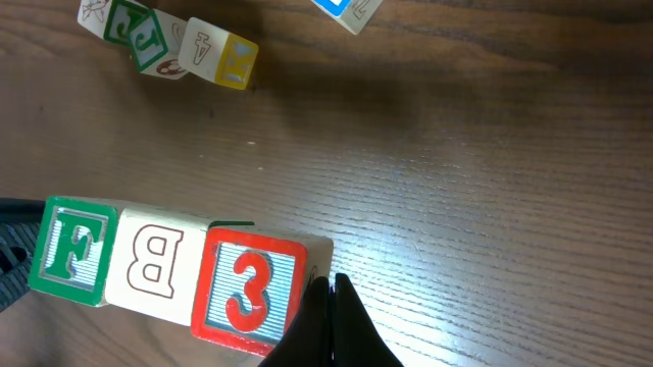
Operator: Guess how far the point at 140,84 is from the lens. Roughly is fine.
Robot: 252 millimetres.
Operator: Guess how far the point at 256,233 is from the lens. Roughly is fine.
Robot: 87 millimetres.
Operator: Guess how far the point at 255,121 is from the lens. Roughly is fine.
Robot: 215 millimetres.
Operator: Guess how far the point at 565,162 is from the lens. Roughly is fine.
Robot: 151 millimetres.
